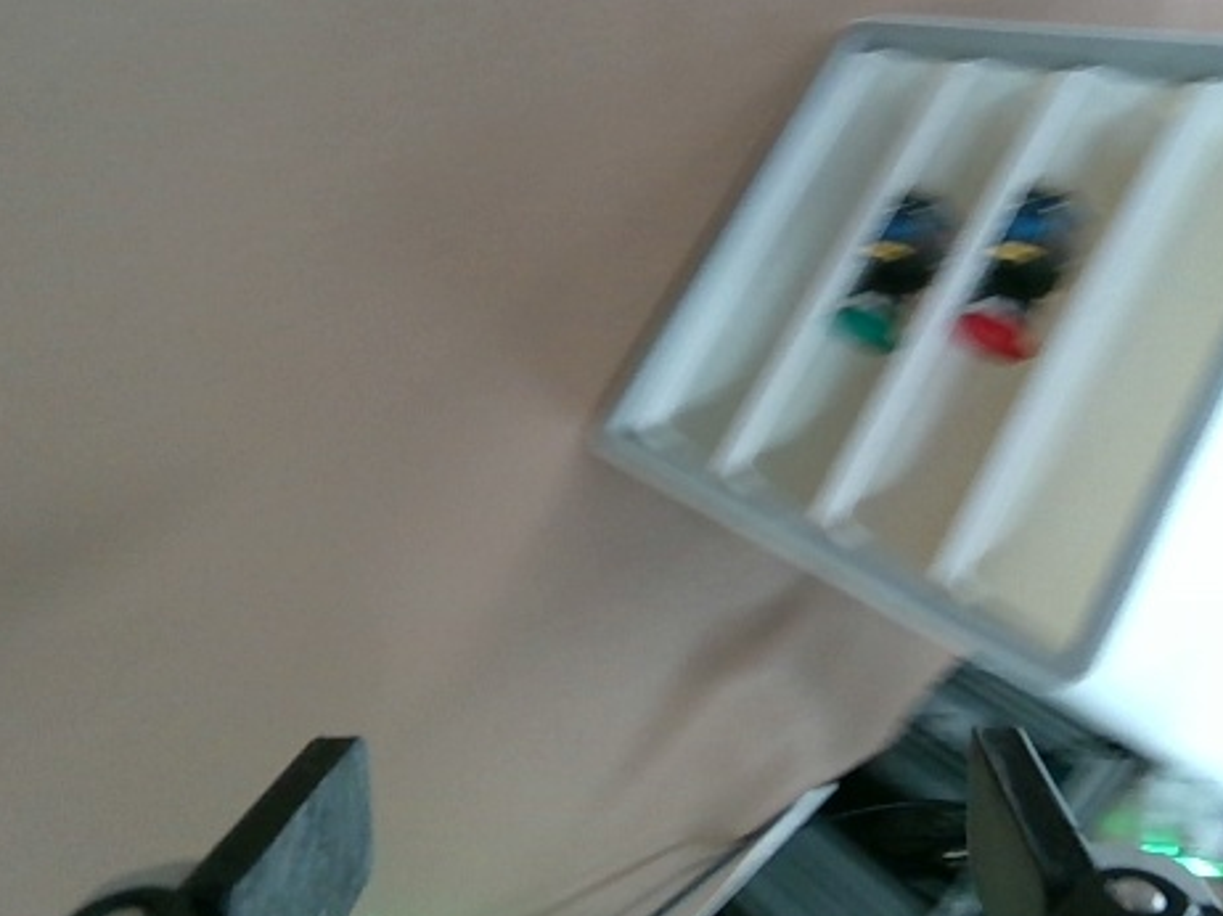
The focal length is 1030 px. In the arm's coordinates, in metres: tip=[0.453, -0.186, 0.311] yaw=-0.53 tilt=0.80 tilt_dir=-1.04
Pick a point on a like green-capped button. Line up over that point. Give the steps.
Like green-capped button: pixel (872, 324)
Where the gripper would land: (130, 273)
Offset right in the picture ≈ 0.286 m
Offset up in the picture ≈ -0.073 m
Picture right, in the arm's axes = (cos(yaw), sin(yaw)) = (cos(-0.53), sin(-0.53)) = (0.863, -0.506)
Picture up, in the arm's axes = (-sin(yaw), cos(yaw)) = (0.506, 0.863)
Move = offset right · picture right + offset up · picture up = 0.286 · (0.863, -0.506) + (-0.073) · (0.506, 0.863) = (0.210, -0.208) m
Target = tip + move = (0.453, -0.186) + (0.210, -0.208) = (0.663, -0.394) m
Length of the move = √(0.210² + (-0.208)²) = 0.296 m
Lined up to begin with (within 0.02 m)? 0.296 ≥ 0.02, so no
